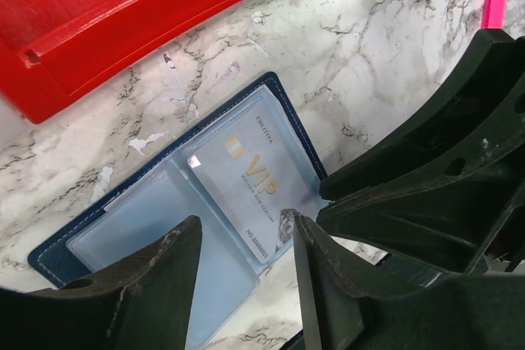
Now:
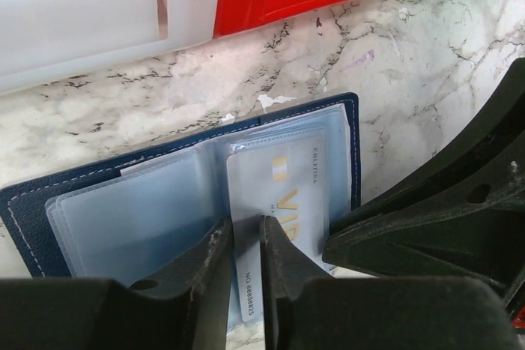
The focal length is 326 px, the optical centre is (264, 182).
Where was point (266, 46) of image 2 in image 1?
[119, 98]
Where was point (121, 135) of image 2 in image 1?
[6, 218]
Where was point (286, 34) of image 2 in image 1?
[136, 80]
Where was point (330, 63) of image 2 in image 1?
[193, 88]
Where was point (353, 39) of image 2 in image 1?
[209, 59]
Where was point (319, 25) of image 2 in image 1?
[168, 60]
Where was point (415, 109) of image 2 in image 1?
[305, 97]
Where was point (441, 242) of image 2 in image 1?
moved
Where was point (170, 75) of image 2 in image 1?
[33, 154]
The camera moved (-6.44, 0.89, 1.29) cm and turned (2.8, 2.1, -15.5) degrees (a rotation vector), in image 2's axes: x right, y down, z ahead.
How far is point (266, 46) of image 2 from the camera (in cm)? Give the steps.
In image 1: (119, 98)
Lens distortion: small
Corrected for the turn = (119, 98) rotated by (-2.8, -2.1, 15.5) degrees = (133, 76)
Shift in x = 133 - 266 = -133 px
Pixels from centre = 133 - 264 = -131 px
Depth = (focal length × move right - pixels from centre × move ahead) / shift = (326 × (-6.44) - (-131) × 1.29) / (-133) = (-2099.44 - (-168.99)) / (-133) = -1930.45 / (-133) = 14.5 cm
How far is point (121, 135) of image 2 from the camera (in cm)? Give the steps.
In image 1: (6, 218)
Lens distortion: small
Corrected for the turn = (6, 218) rotated by (-2.8, -2.1, 15.5) degrees = (-17, 161)
Shift in x = -17 - 121 = -138 px
Pixels from centre = -17 - 264 = -281 px
Depth = (focal length × move right - pixels from centre × move ahead) / shift = (326 × (-6.44) - (-281) × 1.29) / (-138) = (-2099.44 - (-362.49)) / (-138) = -1736.95 / (-138) = 12.6 cm
